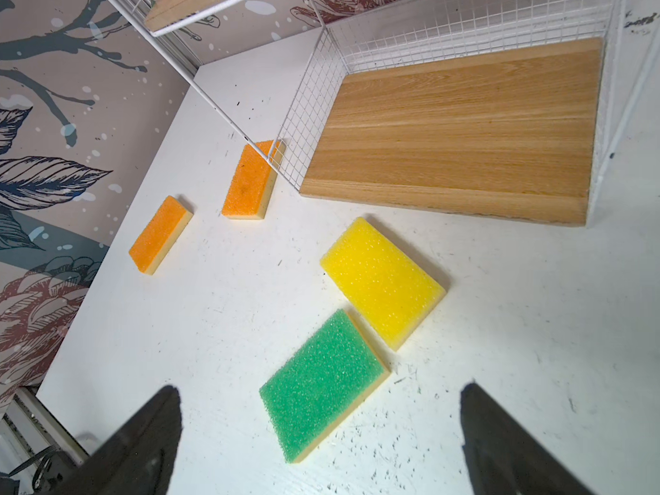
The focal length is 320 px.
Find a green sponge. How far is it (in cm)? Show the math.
Location: (335, 371)
Edge pixels: (275, 430), (365, 340)
Apparent size = √((365 − 275)² + (430 − 340)²) = 127 px
Actual size ≈ 11.5 cm
Distance = focal length × actual size ÷ apparent size = 320 × 11.5 ÷ 127 = 29.0 cm
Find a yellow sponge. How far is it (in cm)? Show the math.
Location: (392, 292)
Edge pixels: (334, 244), (421, 321)
Apparent size = √((421 − 334)² + (321 − 244)²) = 116 px
Actual size ≈ 11.4 cm
Distance = focal length × actual size ÷ apparent size = 320 × 11.4 ÷ 116 = 31.4 cm
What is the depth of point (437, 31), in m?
0.433
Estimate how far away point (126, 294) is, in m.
0.540
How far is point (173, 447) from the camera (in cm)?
9.0
